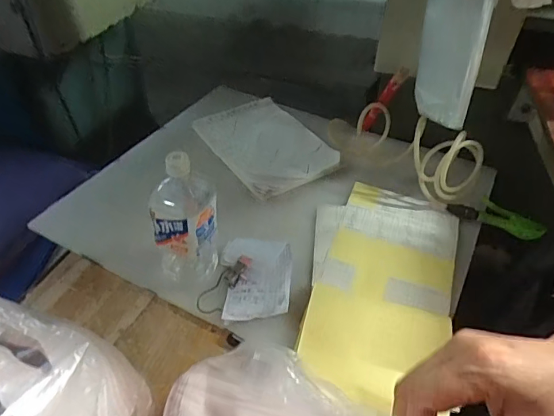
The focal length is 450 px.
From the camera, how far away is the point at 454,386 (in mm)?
242

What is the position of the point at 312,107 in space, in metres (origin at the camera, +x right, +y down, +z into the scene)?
(0.183, -0.519, 2.342)

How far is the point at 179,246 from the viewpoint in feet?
2.02

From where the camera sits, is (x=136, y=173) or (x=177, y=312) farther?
(x=136, y=173)

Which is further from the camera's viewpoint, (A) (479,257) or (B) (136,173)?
(A) (479,257)

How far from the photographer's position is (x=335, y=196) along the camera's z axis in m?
0.85

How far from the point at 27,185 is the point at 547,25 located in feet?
4.02

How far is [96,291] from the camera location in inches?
26.81

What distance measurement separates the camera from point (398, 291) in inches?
26.66

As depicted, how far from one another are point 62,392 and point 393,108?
28.00 inches

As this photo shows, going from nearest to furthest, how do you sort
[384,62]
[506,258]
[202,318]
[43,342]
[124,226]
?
[43,342]
[202,318]
[124,226]
[384,62]
[506,258]

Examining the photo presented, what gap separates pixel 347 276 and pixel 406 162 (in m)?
0.34

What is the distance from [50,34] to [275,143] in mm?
589

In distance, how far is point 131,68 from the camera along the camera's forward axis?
1.51 meters

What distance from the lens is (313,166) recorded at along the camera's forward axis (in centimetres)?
88.1

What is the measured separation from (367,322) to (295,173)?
1.114 feet

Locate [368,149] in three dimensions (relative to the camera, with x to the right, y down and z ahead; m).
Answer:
(0.191, -0.123, 0.947)

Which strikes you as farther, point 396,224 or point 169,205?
point 396,224

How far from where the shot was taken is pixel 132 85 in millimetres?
1533

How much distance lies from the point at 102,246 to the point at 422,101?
1.782 ft

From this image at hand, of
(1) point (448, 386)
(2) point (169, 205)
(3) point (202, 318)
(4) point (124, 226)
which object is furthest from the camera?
(4) point (124, 226)

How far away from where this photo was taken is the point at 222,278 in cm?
68.0

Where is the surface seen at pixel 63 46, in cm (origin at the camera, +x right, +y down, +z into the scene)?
(-49.7, -37.7, 105.3)
